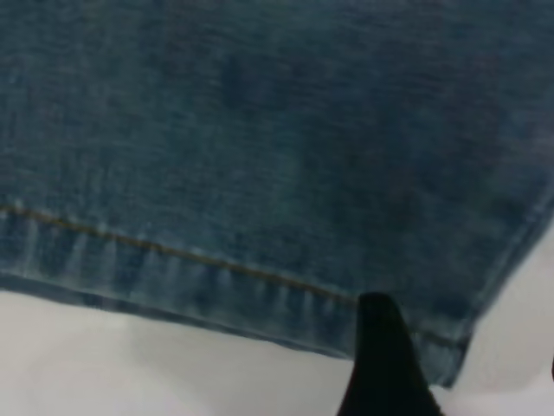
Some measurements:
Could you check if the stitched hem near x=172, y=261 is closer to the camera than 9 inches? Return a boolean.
True
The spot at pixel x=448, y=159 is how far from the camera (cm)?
13.5 centimeters.
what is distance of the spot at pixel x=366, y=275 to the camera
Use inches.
5.8 inches.
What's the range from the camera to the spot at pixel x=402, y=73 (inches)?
4.9 inches.
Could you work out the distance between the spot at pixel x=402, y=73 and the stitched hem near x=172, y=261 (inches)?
2.9 inches.
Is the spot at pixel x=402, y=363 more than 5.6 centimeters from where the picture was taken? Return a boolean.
True
